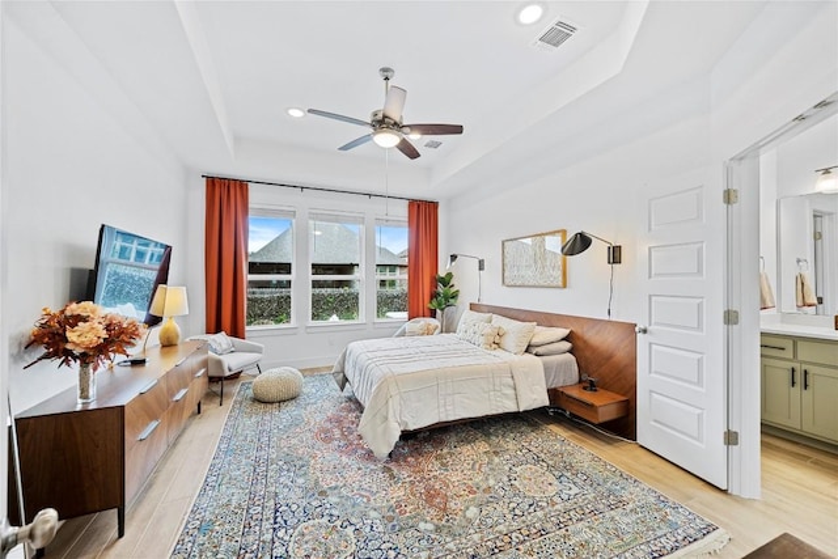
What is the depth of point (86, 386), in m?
1.83
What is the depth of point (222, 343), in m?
4.01
